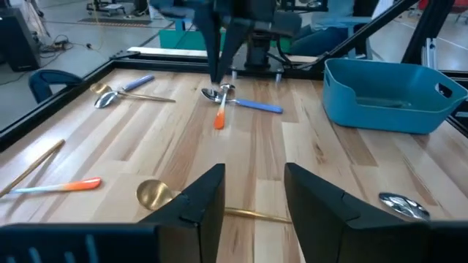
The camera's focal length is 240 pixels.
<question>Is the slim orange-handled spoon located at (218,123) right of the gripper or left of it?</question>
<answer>Easy: left.</answer>
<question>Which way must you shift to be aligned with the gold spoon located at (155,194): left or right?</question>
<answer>Pretty sure it's left.</answer>
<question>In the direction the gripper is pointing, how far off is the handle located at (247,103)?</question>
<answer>The handle located at (247,103) is 0.365 m ahead.</answer>
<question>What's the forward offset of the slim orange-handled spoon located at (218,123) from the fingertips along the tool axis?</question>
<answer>About 0.296 m, forward only.</answer>
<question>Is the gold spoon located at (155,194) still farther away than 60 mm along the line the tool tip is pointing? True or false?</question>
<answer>True.</answer>
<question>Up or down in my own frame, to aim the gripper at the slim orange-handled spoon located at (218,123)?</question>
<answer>It's down.</answer>
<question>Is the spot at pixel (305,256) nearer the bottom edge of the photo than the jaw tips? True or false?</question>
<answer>True.</answer>
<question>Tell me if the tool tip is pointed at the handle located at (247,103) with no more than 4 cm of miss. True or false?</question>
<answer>False.</answer>
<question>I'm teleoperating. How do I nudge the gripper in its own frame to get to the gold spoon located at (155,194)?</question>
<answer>The gripper should go 0.102 m left, 0.102 m down and 0.132 m forward.</answer>
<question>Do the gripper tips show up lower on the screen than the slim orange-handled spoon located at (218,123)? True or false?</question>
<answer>True.</answer>
